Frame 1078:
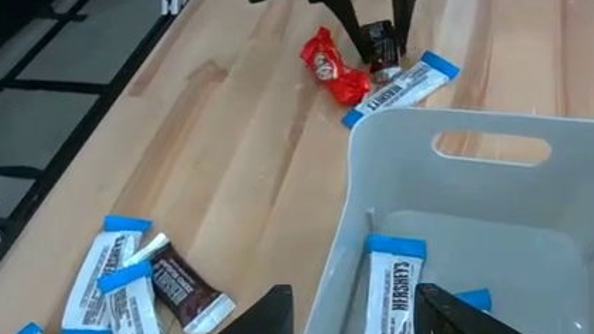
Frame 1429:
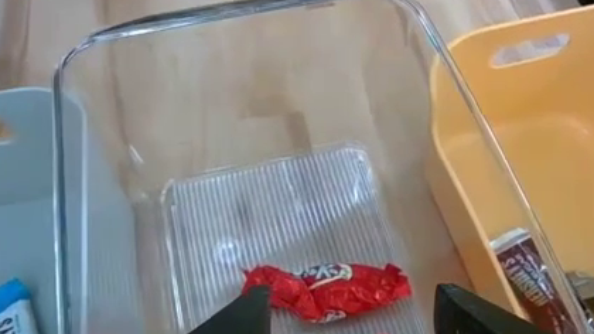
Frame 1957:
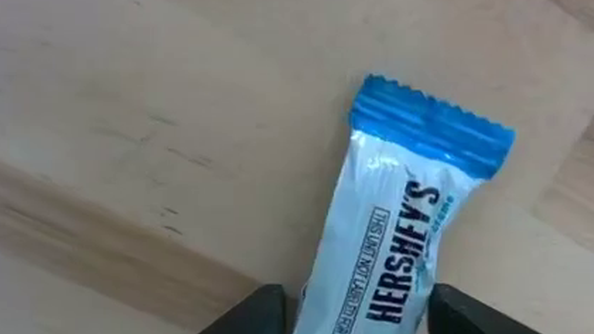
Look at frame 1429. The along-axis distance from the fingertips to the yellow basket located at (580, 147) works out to 0.191 meters.
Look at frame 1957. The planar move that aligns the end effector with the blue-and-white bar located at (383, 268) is 0.002 meters to the right and 0.015 meters up.
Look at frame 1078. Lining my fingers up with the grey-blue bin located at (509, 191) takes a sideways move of 0.093 meters to the right.
